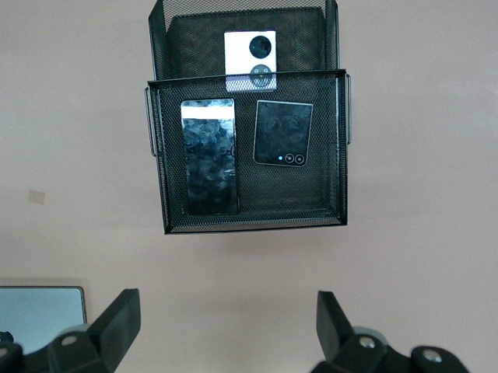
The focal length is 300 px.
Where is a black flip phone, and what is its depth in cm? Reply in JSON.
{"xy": [282, 132], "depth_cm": 40.1}
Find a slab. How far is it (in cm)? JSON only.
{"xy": [208, 155], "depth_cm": 41.3}
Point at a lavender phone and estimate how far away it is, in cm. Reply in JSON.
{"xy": [250, 61], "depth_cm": 43.9}
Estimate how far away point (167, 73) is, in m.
0.462
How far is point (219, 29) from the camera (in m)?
0.507
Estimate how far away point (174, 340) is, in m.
0.600
